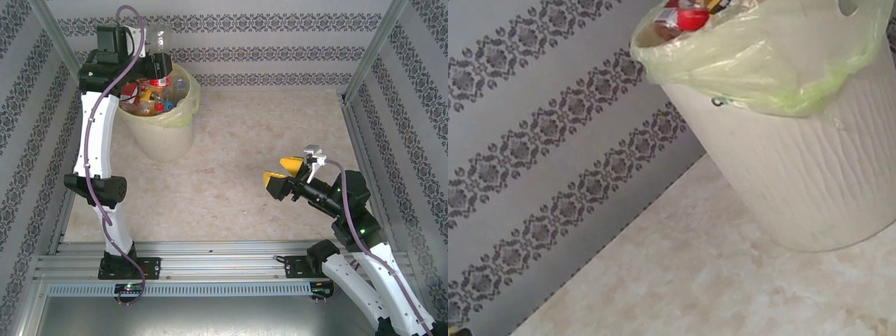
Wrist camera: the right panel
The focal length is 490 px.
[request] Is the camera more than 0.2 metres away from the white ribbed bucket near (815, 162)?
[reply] Yes
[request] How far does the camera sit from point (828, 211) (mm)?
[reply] 521 millimetres from the camera.
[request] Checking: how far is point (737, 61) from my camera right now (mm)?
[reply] Maybe 427 millimetres.
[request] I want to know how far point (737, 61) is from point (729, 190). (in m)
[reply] It comes to 0.379 metres.
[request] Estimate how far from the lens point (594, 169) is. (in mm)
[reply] Approximately 890 millimetres.
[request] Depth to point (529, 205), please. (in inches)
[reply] The camera is 33.0 inches from point (529, 205).
